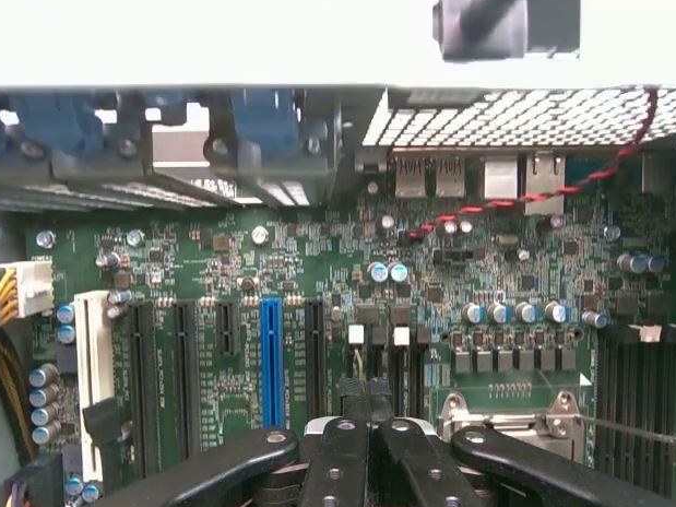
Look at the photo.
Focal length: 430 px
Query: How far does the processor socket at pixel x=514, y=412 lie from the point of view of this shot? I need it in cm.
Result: 21.2 centimeters
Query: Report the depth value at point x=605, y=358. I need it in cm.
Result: 21.0 centimeters
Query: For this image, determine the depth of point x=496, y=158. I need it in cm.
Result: 17.8 centimeters
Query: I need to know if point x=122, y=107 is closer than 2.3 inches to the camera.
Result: no
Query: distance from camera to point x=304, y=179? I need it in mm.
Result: 104 millimeters
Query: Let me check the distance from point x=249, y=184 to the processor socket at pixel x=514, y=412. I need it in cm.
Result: 17.7 centimeters
